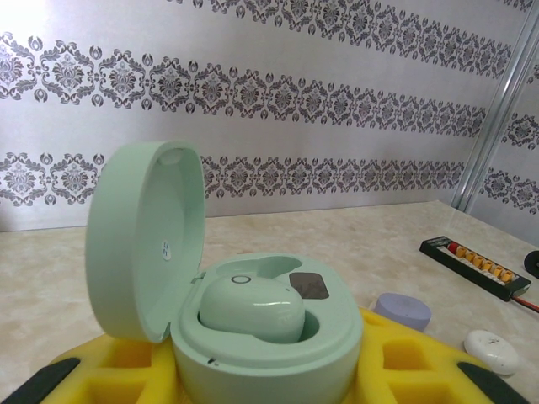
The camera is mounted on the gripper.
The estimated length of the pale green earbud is 0.020m.
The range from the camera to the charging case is 0.050m.
